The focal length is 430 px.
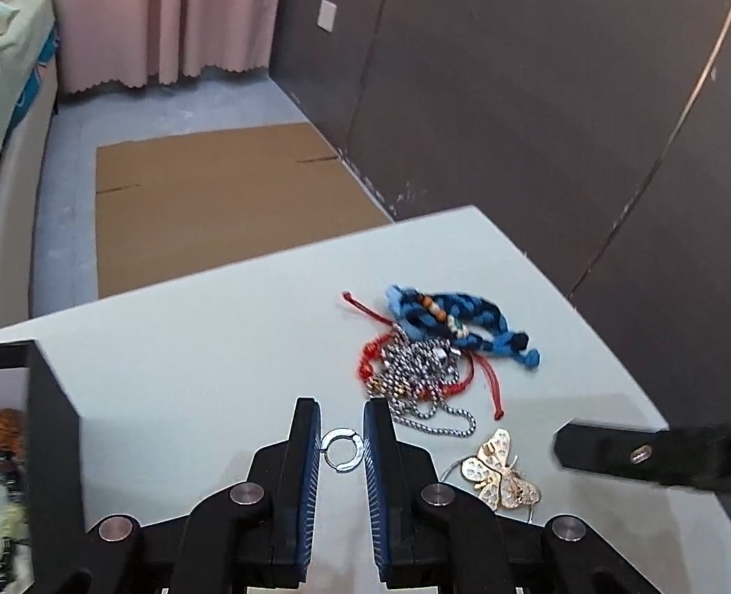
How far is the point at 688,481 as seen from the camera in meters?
0.103

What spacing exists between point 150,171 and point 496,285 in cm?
99.5

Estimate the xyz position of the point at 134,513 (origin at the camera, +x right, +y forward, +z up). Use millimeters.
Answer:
(-90, 136, -86)

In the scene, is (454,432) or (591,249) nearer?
(454,432)

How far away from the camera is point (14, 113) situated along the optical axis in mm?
548

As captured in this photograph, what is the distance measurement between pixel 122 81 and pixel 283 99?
59.0cm

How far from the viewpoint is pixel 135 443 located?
6.14 inches

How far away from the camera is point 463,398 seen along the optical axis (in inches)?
8.33

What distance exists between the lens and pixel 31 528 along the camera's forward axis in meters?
0.077

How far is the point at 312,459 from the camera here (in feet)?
0.309

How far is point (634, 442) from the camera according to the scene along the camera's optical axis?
0.403ft

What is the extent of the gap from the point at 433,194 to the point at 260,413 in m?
0.788

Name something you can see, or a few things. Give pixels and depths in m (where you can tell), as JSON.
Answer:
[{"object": "table", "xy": [210, 360], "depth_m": 0.193}, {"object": "small silver ring", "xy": [341, 450]}]

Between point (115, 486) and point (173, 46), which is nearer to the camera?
point (115, 486)

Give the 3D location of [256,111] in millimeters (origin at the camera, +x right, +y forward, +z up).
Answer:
(-351, 1292, 612)

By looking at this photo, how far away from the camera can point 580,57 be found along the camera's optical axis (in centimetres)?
51.3

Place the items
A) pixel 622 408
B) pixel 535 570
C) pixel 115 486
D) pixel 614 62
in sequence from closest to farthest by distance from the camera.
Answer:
pixel 535 570 < pixel 115 486 < pixel 622 408 < pixel 614 62

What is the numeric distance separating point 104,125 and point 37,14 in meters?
0.463
